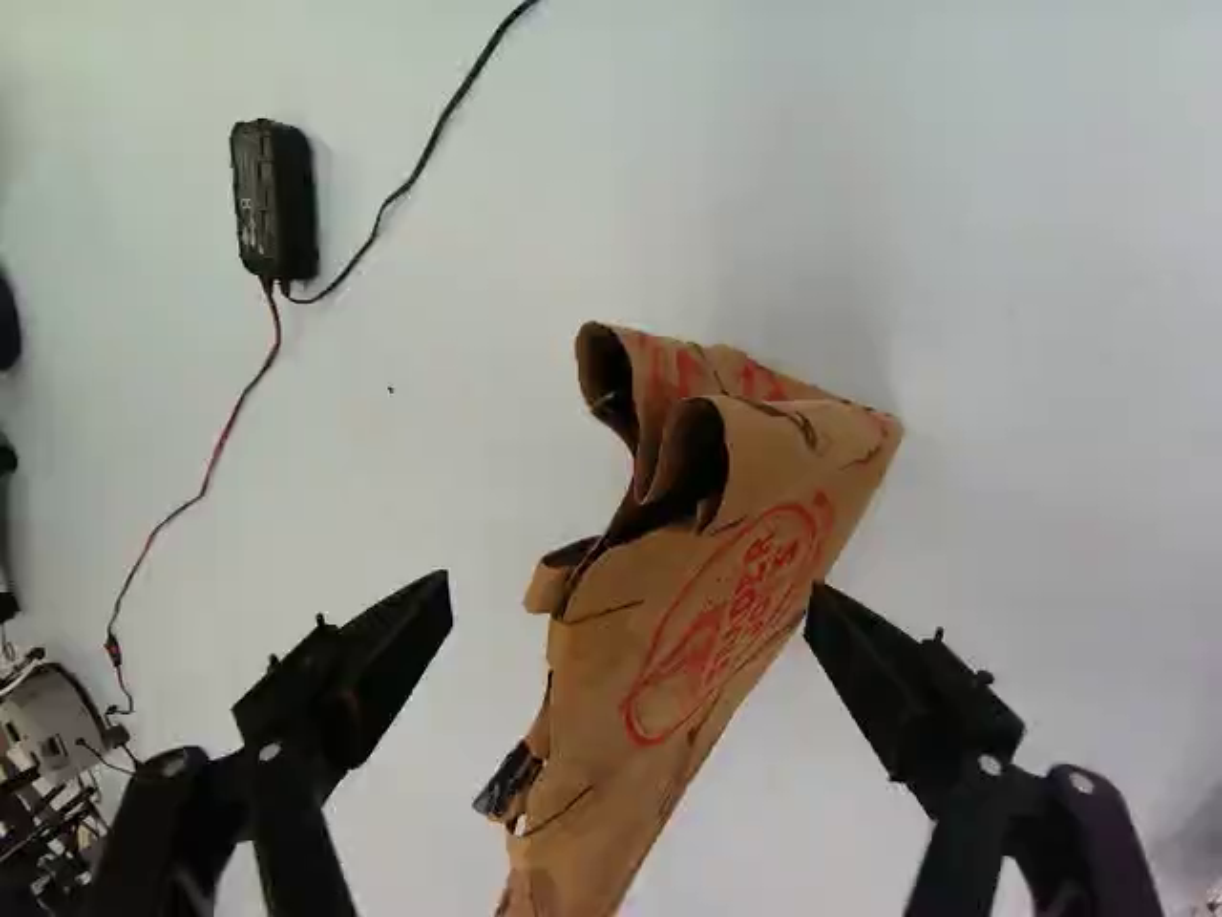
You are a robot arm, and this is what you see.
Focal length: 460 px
Query: Suppose you stand behind the camera facing the same way. Which shoulder, left or right, is the black adapter farther from?
a. left b. right
Result: b
Query: To grab the black adapter, should the gripper move toward the right or left side of the image?
a. right b. left
Result: b
